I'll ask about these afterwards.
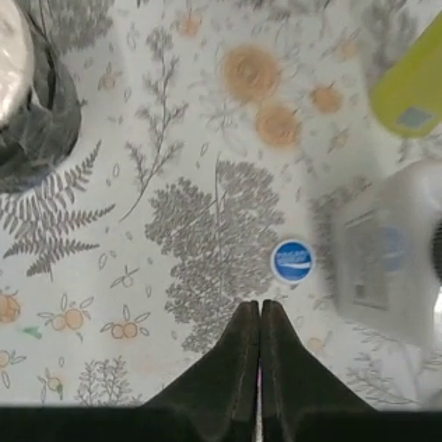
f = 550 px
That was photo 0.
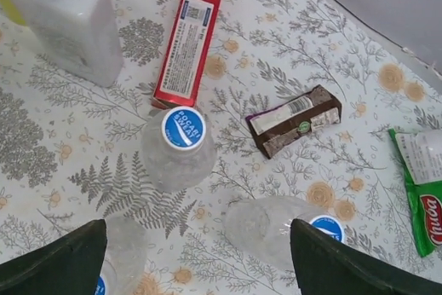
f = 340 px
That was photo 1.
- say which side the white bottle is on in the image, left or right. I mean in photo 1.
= left
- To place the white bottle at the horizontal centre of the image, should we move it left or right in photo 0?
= left
